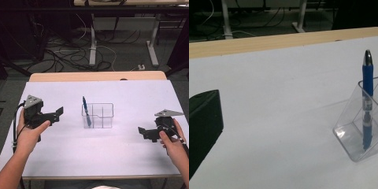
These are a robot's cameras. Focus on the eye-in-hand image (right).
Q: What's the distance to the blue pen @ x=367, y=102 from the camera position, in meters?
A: 0.188
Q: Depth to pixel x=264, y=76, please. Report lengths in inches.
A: 13.3
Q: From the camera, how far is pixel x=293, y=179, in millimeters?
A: 214
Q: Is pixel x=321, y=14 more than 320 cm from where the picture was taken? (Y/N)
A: N
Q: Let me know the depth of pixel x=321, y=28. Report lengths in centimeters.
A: 189.3
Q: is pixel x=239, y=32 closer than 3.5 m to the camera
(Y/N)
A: Y
